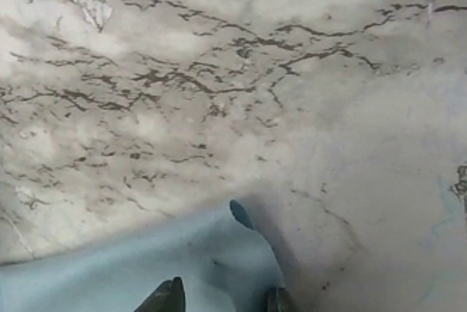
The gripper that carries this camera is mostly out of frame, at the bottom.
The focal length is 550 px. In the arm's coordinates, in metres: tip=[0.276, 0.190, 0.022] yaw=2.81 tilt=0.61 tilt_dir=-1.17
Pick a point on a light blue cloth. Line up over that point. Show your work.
Light blue cloth: at (37, 311)
Spot straight below the gripper: (234, 288)
Offset right in the picture ≈ -0.078 m
Offset up in the picture ≈ -0.027 m
Picture right, in the arm's axes = (cos(yaw), sin(yaw)) = (cos(2.81), sin(2.81)) = (-0.946, 0.326)
Picture up, in the arm's axes = (-sin(yaw), cos(yaw)) = (-0.326, -0.946)
Move = offset right × picture right + offset up × picture up = -0.078 × (-0.946, 0.326) + (-0.027) × (-0.326, -0.946) = (0.083, 0.000) m
Target = tip + move = (0.276, 0.190) + (0.083, 0.000) = (0.359, 0.190) m
Length of the move = √(0.083² + 0.000²) = 0.083 m
Lined up to begin with (within 0.02 m)? 0.083 ≥ 0.02, so no
